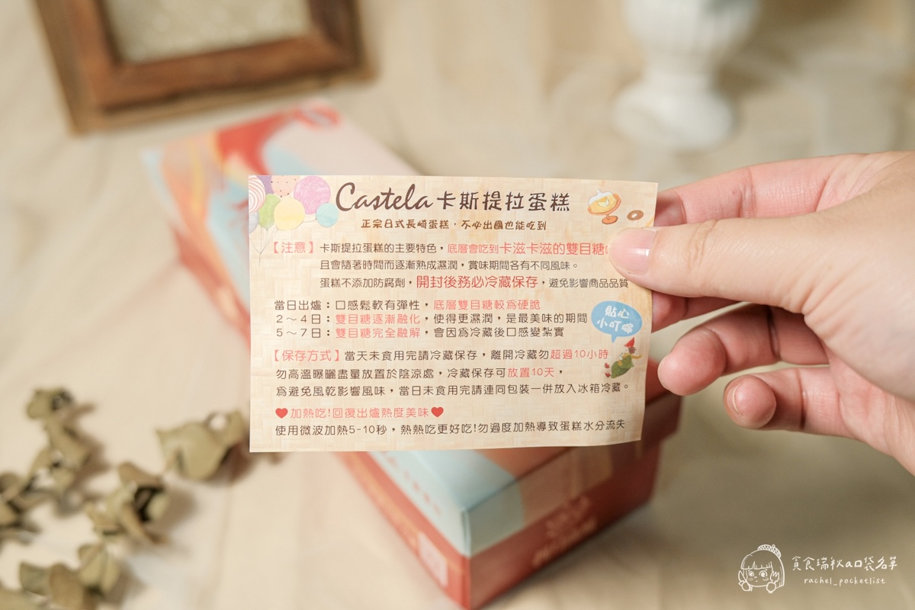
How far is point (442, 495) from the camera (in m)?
0.403
